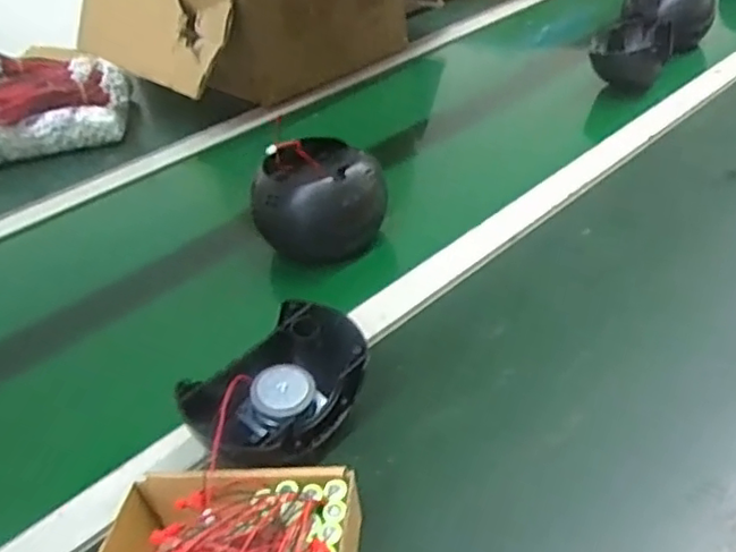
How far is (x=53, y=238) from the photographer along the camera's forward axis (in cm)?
85.3

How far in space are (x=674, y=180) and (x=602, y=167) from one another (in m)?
0.079

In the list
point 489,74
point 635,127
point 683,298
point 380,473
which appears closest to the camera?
point 380,473

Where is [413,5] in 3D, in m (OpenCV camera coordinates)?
(0.080, -0.469, 1.190)

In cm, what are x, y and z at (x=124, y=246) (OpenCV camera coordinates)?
(-32.7, -4.0, 96.1)

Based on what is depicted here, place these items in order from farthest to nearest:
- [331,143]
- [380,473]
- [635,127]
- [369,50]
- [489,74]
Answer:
[489,74] → [369,50] → [635,127] → [331,143] → [380,473]

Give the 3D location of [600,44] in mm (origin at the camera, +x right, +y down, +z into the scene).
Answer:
(323, -321, 933)

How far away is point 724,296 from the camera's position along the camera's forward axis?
0.616 metres

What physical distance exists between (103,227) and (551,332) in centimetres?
60.6

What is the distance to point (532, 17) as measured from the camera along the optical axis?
53.17 inches

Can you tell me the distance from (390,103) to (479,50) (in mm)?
278

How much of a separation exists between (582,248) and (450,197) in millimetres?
370

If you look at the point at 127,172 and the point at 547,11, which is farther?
the point at 547,11

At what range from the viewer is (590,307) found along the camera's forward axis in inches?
23.18

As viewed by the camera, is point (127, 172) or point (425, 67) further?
point (425, 67)

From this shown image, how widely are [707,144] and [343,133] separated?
49.6 centimetres

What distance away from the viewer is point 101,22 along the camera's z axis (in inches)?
41.82

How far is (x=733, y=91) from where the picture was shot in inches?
33.86

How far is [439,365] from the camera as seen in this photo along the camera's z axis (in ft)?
1.785

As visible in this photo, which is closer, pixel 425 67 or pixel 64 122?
pixel 64 122

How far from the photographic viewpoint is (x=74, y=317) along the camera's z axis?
2.208ft

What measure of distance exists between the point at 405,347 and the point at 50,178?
649 mm

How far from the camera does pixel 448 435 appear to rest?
20.37 inches
